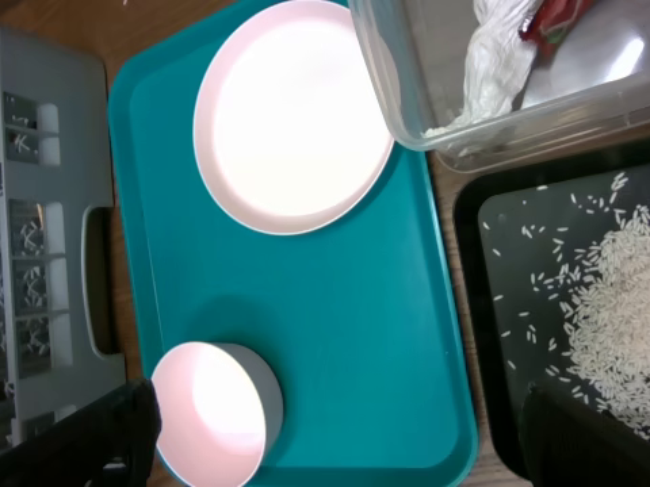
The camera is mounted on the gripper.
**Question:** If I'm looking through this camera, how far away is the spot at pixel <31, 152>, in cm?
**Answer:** Around 40.4 cm

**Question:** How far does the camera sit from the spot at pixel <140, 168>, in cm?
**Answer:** Around 44.9 cm

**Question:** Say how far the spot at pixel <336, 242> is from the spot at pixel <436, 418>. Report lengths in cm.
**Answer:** Around 15.1 cm

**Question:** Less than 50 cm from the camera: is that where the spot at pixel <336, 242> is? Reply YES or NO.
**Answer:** YES

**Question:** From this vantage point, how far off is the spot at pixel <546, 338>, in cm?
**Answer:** Around 28.4 cm

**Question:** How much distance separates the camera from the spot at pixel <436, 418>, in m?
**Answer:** Around 0.316 m

